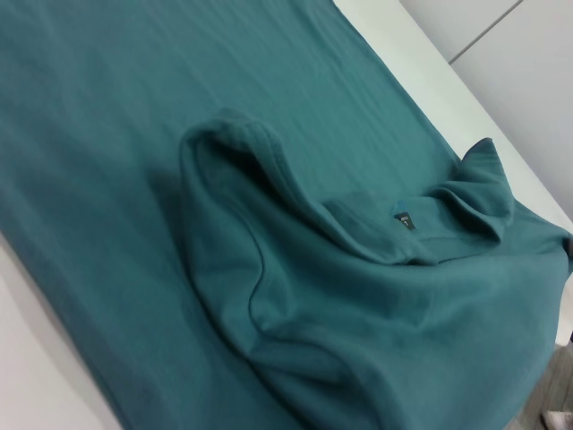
**Question:** What's the z-distance of the point at (510, 159) from the camera? I need it in m. Number only.
**Answer:** 0.805

**Question:** The point at (30, 124) further away than the point at (408, 53)?
**Answer:** no

**Question:** Using depth, how far is the point at (408, 53) from the point at (560, 39)? I need it in m. Number only.
**Answer:** 0.270

